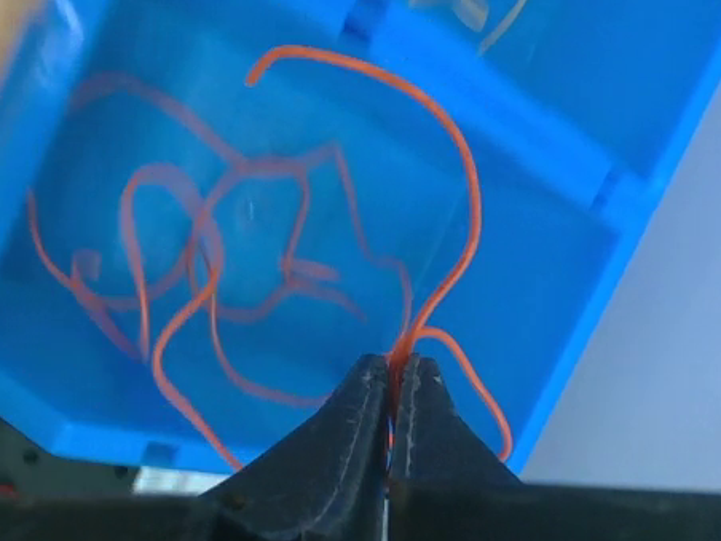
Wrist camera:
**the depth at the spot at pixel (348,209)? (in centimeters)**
~35.1cm

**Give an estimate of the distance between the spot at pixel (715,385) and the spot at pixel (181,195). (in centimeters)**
~28.6cm

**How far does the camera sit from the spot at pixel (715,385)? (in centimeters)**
~34.9cm

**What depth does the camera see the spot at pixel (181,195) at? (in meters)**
~0.306m

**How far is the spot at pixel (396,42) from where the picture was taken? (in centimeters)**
~20.8cm

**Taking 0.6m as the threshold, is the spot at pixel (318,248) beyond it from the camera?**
no

